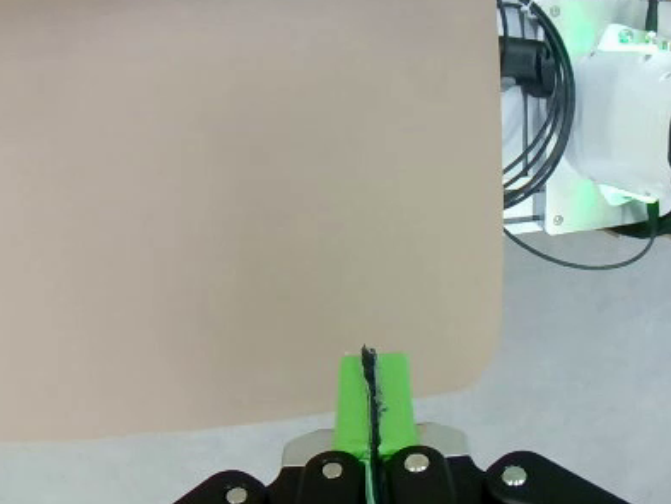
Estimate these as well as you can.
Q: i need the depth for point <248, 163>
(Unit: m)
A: Maybe 0.412 m.
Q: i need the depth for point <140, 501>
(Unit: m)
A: Maybe 1.424 m.
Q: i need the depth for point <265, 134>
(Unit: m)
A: Maybe 0.408 m.
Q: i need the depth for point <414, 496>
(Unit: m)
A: Maybe 0.099 m.
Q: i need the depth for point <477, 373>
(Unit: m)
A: Maybe 0.494 m.
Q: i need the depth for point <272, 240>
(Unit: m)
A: Maybe 0.430 m.
